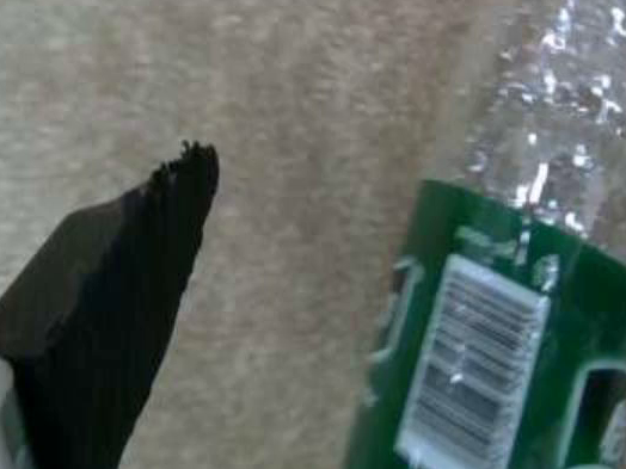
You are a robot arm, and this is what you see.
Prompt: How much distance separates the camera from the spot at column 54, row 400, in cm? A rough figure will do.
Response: That's 8 cm.

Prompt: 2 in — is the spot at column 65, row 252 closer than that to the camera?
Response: No

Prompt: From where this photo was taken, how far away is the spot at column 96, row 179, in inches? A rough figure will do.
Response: It's 8 in away.

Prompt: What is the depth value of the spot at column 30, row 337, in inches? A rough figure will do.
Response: I'd estimate 3 in.

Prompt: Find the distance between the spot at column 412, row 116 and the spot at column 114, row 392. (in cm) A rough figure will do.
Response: Around 12 cm, point to point.

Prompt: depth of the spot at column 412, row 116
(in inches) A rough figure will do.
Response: Approximately 7 in.

